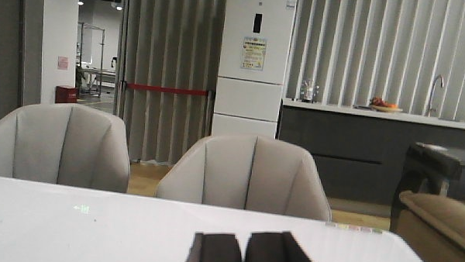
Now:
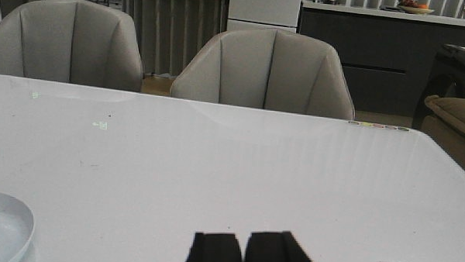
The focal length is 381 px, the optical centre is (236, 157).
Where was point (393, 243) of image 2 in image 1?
out of view
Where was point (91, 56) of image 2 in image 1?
[82, 155]
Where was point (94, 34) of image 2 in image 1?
[86, 135]
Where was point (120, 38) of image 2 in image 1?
[111, 139]
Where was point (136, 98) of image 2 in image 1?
[123, 198]
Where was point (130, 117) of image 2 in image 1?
[115, 221]
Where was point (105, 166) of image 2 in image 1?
out of view
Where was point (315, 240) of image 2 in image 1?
out of view
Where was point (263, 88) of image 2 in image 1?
[245, 188]
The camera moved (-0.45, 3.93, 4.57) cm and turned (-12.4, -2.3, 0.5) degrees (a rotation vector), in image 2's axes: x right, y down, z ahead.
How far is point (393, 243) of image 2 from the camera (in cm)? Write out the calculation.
Same point in image 1: out of view, so can't triangulate
Depth ≈ 45.8 cm
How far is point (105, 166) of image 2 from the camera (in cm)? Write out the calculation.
Same point in image 1: out of view, so can't triangulate
Depth ≈ 55.8 cm
